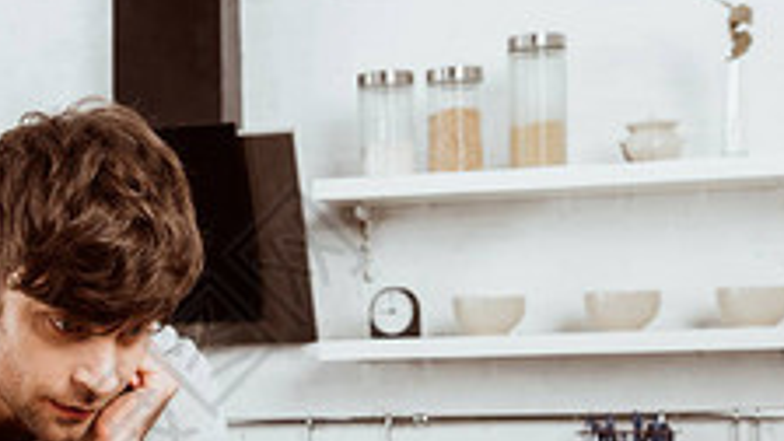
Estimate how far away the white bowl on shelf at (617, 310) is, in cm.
304.3
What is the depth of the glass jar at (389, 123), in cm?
313.5
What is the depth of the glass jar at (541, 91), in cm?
305.9
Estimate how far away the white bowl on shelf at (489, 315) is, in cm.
308.6
